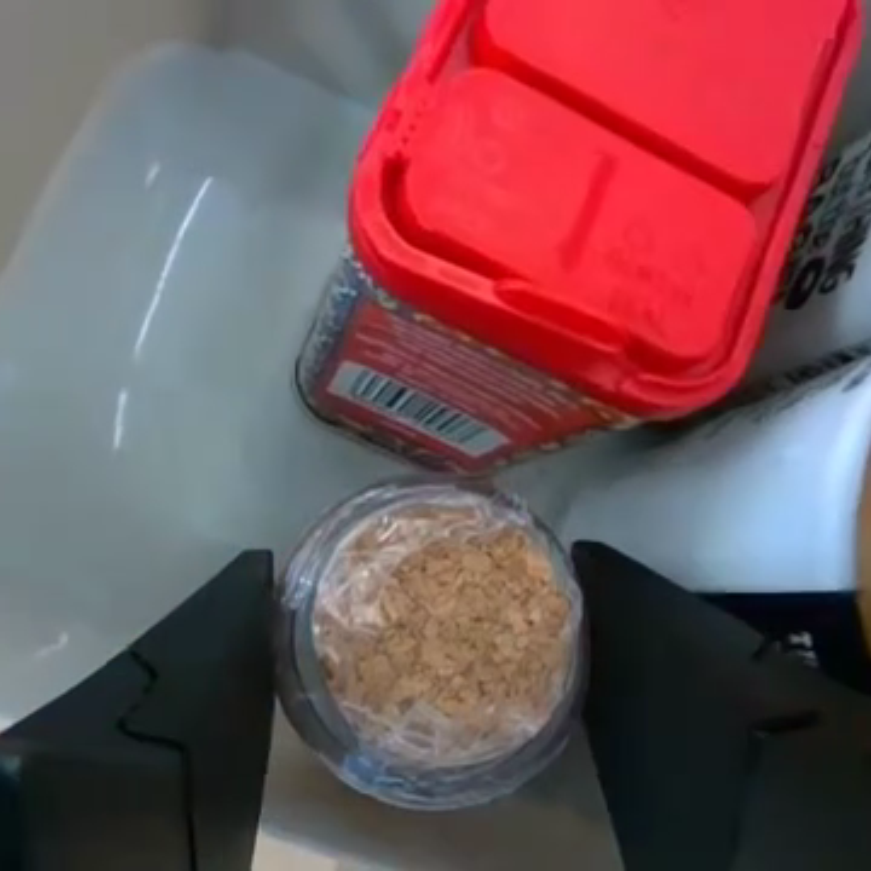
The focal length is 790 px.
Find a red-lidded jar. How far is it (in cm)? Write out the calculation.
Position in the image: (593, 148)
Endpoints: (368, 140), (776, 280)
Size in pixels = √((776 − 368)² + (280 − 140)²) = 431 px
True size ≈ 4.3 cm
Distance from the camera = focal length × true size / size in pixels = 790 × 4.3 / 431 = 7.9 cm
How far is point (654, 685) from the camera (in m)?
0.076
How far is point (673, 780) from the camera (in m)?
0.073
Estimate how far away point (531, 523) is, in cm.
8.9
